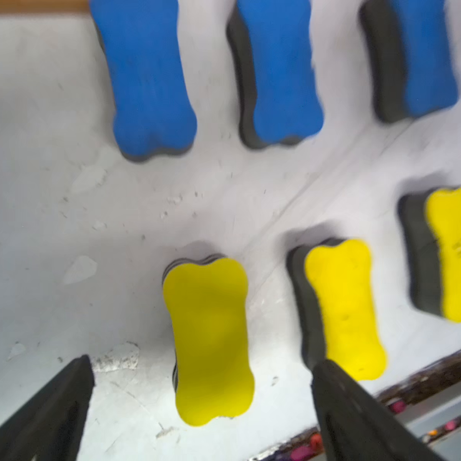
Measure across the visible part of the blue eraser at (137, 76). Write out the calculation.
Physical span ≈ 3.1 cm
Endpoints: (111, 81), (182, 70)
Apparent span = √((182 - 111)² + (81 - 70)²) = 72 px
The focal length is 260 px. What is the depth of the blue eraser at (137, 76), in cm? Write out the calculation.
Distance from the camera = focal length × physical span / apparent span = 260 × 3.1 / 72 = 11.2 cm
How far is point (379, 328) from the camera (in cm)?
16.1
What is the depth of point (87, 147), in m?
0.128
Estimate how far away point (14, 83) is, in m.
0.122
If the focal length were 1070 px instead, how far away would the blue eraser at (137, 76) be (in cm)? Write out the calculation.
Distance from the camera = focal length × physical span / apparent span = 1070 × 3.1 / 72 = 46.1 cm
